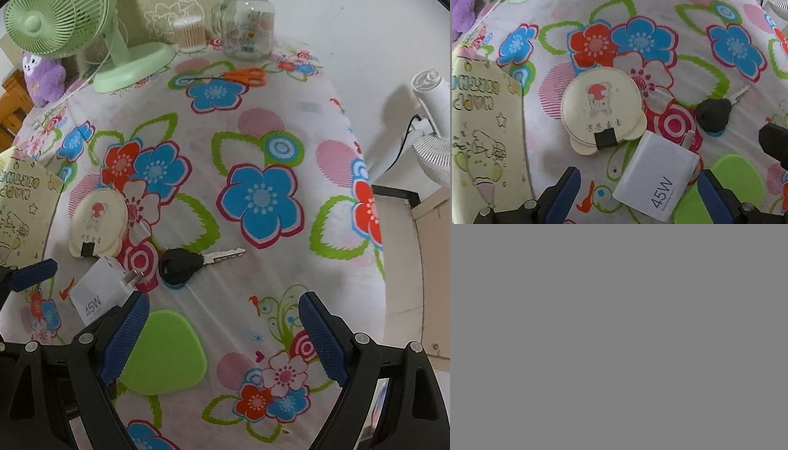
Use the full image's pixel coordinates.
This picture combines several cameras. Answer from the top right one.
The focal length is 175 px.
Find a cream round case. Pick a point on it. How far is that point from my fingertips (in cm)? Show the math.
Where the fingertips would meet: at (637, 167), depth ≈ 13.1 cm
Cream round case: at (602, 108), depth ≈ 14.9 cm
Forward = object depth - fingertip depth = 14.9 - 13.1 = 1.8 cm
Right of the fingertips ≈ -3.1 cm
Down from the fingertips ≈ -4.6 cm
Straight-line distance = √(forward² + right² + down²) = √(1.8² + (-3.1)² + (-4.6)²) = 5.8 cm
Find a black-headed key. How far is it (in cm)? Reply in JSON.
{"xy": [714, 114], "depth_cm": 14.8}
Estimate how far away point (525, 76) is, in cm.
17.0
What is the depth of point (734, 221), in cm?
6.2
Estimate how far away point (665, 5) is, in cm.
18.7
